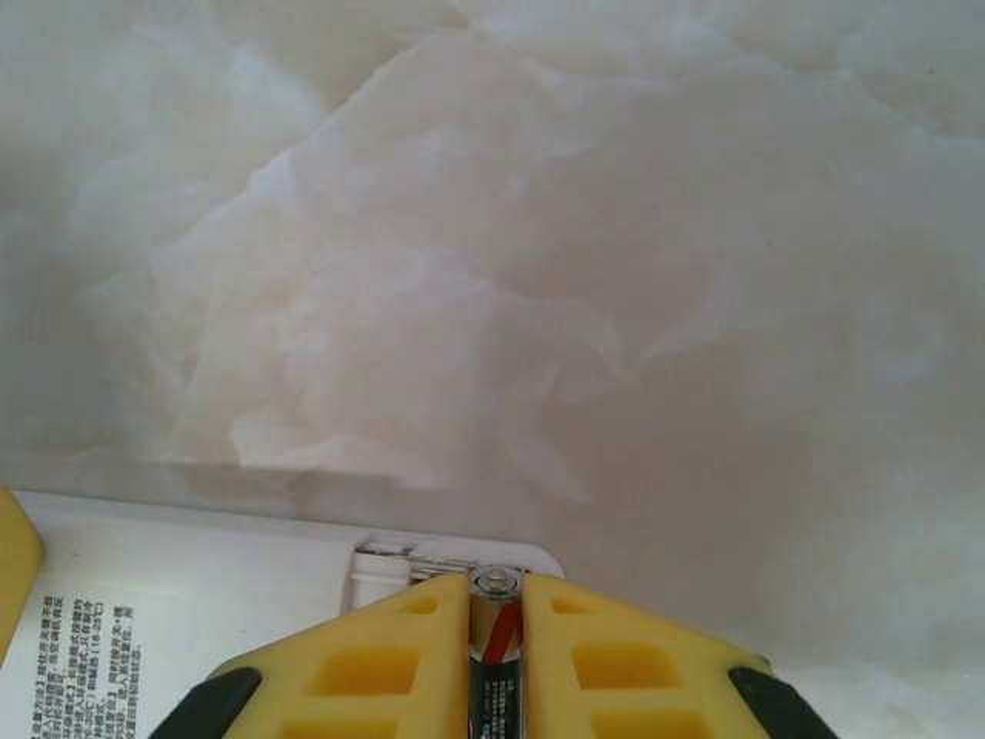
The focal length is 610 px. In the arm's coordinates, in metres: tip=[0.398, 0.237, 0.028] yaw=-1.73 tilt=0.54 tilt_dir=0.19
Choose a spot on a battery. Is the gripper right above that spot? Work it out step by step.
Battery: at (497, 716)
Spot straight below the gripper: (496, 604)
Gap right in the picture ≈ 0.001 m
Gap up in the picture ≈ -0.015 m
Picture right, in the arm's axes = (cos(yaw), sin(yaw)) = (cos(-1.73), sin(-1.73)) = (-0.159, -0.987)
Picture up, in the arm's axes = (-sin(yaw), cos(yaw)) = (0.987, -0.159)
Move = gap right * picture right + gap up * picture up = 0.001 * (-0.159, -0.987) + (-0.015) * (0.987, -0.159) = (-0.015, 0.001) m
Goal = tip + move = (0.398, 0.237) + (-0.015, 0.001) = (0.383, 0.238) m
Distance to move = sqrt((-0.015)^2 + 0.001^2) = 0.015 m
Lined up (within 0.02 m)? 0.015 < 0.02, so yes
